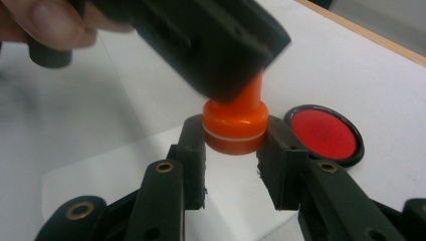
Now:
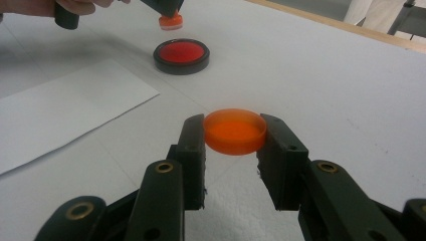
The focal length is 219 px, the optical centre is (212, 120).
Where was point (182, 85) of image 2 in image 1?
hidden
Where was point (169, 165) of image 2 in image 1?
on the gripper
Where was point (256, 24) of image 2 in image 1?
[403, 90]
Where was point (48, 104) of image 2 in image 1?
hidden
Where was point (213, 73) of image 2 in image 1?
[369, 181]
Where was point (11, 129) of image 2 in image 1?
hidden
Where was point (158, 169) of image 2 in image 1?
on the gripper
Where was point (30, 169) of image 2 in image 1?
out of view
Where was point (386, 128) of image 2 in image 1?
out of view
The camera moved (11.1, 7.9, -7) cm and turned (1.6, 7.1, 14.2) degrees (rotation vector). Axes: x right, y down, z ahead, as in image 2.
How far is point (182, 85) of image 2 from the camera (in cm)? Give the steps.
Same point in image 1: hidden, so can't triangulate
Depth by eye ≈ 23.8 cm
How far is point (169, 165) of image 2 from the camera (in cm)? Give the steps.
Same point in image 1: it moves with the camera, so can't triangulate
Depth by eye ≈ 6.9 cm
